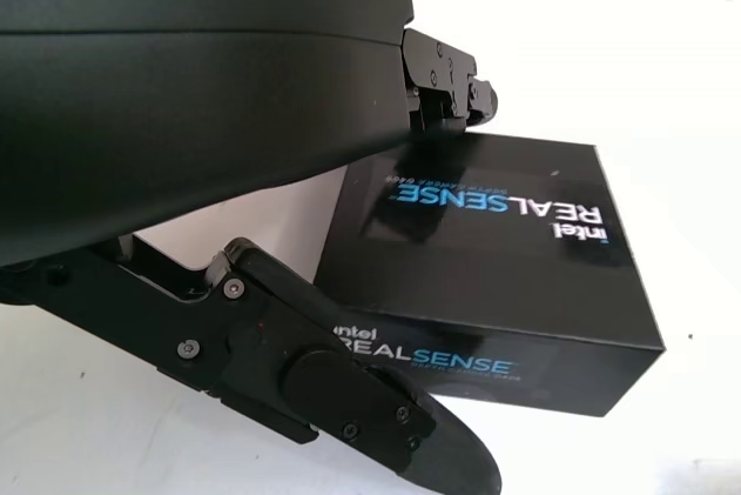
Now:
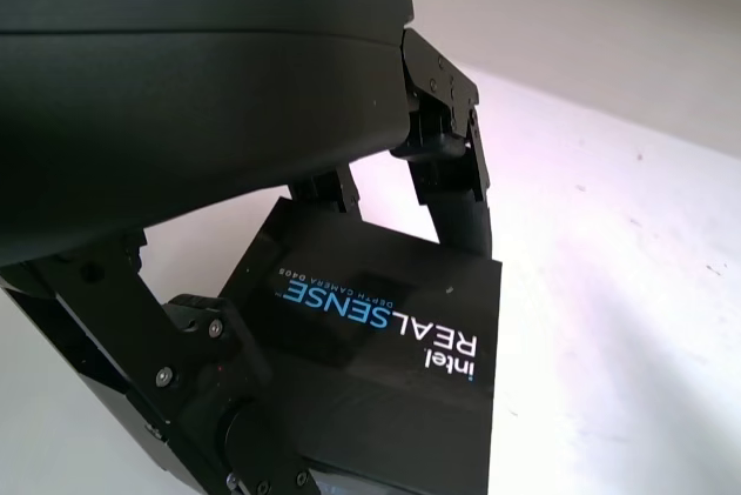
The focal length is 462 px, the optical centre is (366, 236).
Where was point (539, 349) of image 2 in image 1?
[720, 190]
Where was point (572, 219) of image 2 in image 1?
[691, 57]
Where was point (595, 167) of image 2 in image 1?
[692, 3]
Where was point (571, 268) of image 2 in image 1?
[715, 103]
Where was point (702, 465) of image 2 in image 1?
out of view
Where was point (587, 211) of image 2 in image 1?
[704, 45]
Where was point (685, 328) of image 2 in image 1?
out of view
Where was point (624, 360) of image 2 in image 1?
out of view
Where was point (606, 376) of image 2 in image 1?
out of view
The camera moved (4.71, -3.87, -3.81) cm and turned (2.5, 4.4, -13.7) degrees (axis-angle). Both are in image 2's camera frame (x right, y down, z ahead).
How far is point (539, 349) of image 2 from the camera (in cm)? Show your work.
Same point in image 1: (720, 190)
Lens distortion: small
Without the rotation = (720, 190) rotated by (-2.5, -4.4, 13.7) degrees = (666, 288)
Shift in x = 666 - 539 = 127 px
Pixels from centre = 666 - 366 = 300 px
Depth = (focal length × move right - pixels from centre × move ahead) / shift = (462 × 4.71 - 300 × (-3.81)) / 127 = (2176.02 - (-1143)) / 127 = 3319.02 / 127 = 26.1 cm
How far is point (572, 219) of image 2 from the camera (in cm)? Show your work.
Same point in image 1: (691, 57)
Lens distortion: small
Without the rotation = (691, 57) rotated by (-2.5, -4.4, 13.7) degrees = (666, 160)
Shift in x = 666 - 572 = 94 px
Pixels from centre = 666 - 366 = 300 px
Depth = (focal length × move right - pixels from centre × move ahead) / shift = (462 × 4.71 - 300 × (-3.81)) / 94 = (2176.02 - (-1143)) / 94 = 3319.02 / 94 = 35.3 cm
